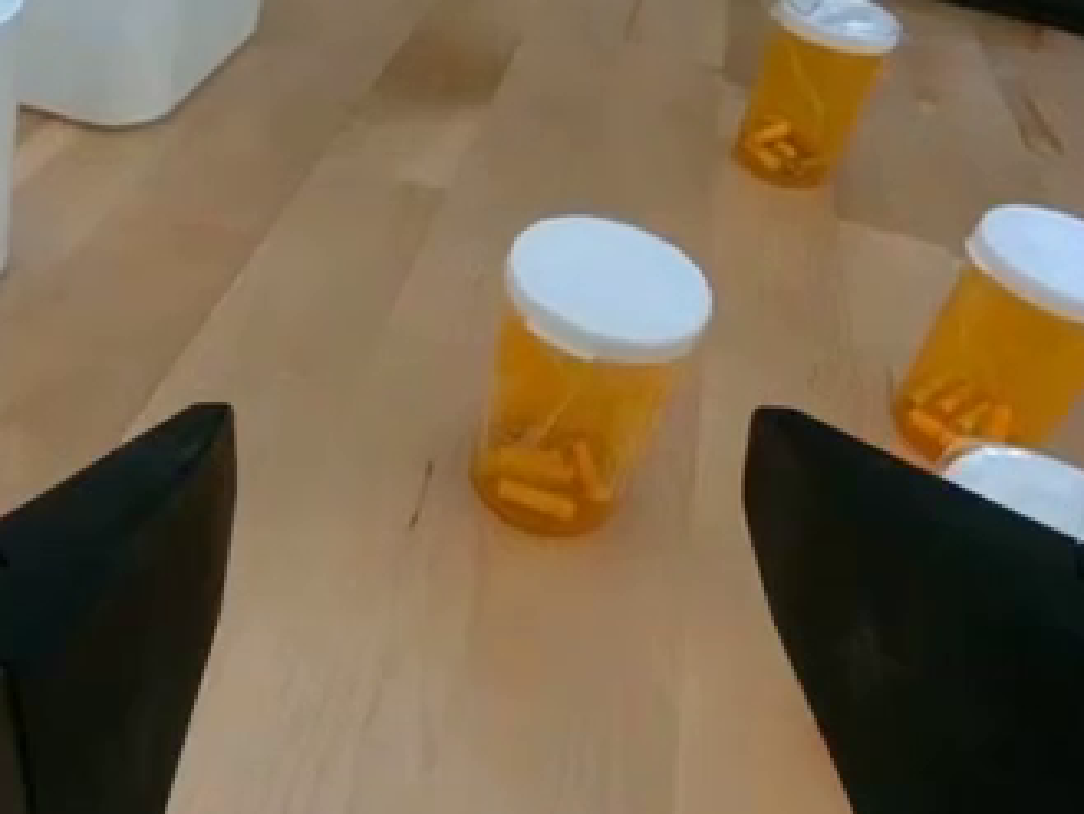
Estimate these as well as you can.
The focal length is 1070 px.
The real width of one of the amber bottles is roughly 4 cm.
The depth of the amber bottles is 23 cm.
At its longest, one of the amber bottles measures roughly 8 cm.
